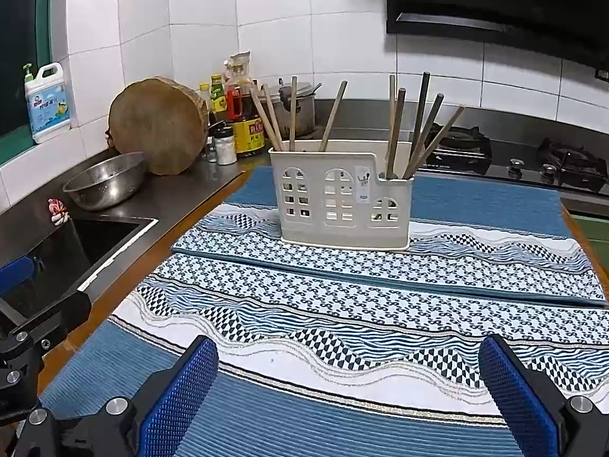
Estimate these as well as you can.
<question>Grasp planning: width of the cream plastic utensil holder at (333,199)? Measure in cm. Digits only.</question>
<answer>18.6</answer>
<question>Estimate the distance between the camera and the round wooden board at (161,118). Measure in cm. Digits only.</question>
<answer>76.3</answer>
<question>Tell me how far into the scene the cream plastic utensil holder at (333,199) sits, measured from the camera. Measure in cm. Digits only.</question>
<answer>43.5</answer>
